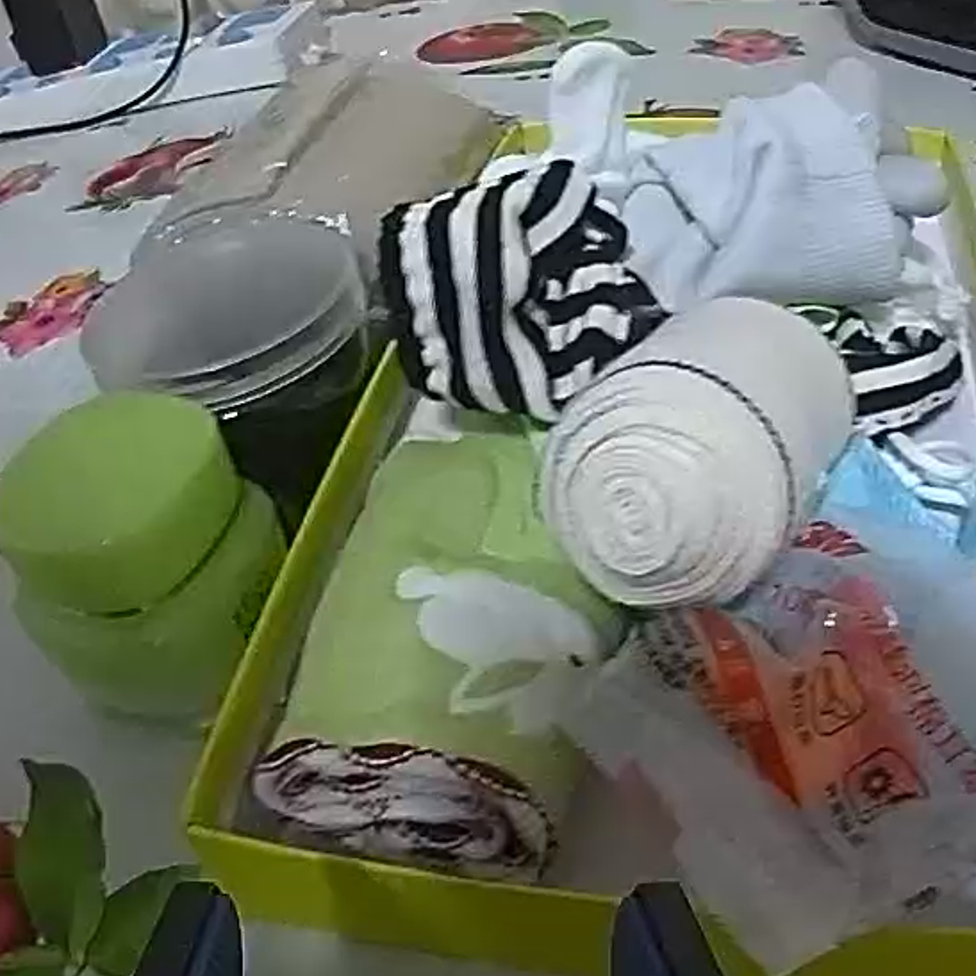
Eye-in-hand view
1. Straight-line distance, the white cloth @ (686, 468) to the yellow-green box @ (536, 926)?
[A] 8cm [B] 16cm
[A] 8cm
2. the white cloth @ (686, 468), width
[A] 8cm [B] 4cm [C] 30cm [D] 15cm
[B] 4cm
3. Can you tell how far the white cloth @ (686, 468) is from the camera?
[A] 8cm [B] 34cm [C] 4cm [D] 17cm
[D] 17cm
